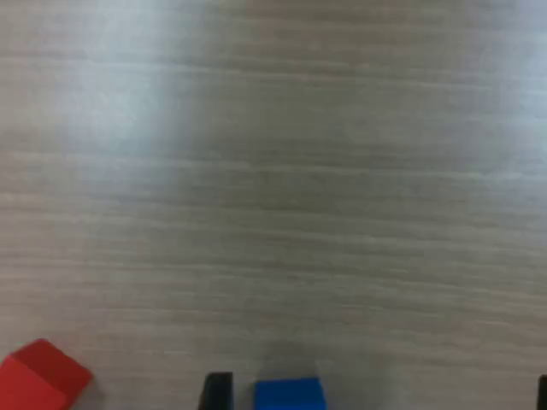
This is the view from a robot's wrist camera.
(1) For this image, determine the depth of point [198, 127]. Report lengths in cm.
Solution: 20.5 centimeters or so.
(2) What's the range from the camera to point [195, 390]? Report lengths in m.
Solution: 0.205 meters or so.
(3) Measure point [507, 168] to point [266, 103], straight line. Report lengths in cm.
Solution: Estimated: 9.7 centimeters.
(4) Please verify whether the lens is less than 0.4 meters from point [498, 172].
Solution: Yep.
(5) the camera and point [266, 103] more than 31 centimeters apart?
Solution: Nope.
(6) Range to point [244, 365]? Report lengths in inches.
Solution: That's 8.1 inches.
